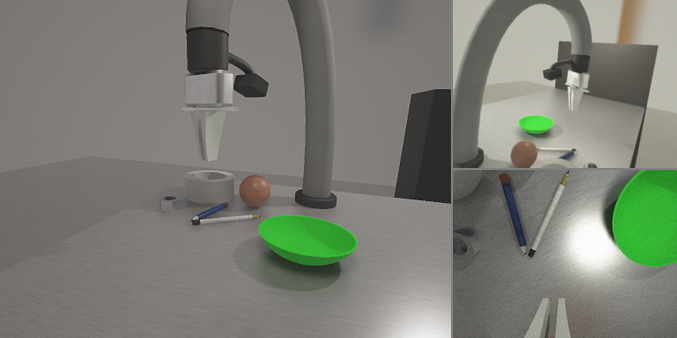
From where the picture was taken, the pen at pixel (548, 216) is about 20.6 cm away.
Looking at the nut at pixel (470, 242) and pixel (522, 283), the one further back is pixel (522, 283).
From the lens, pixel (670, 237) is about 21.9 cm away.
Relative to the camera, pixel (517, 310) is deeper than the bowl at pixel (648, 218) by 4.9 cm.
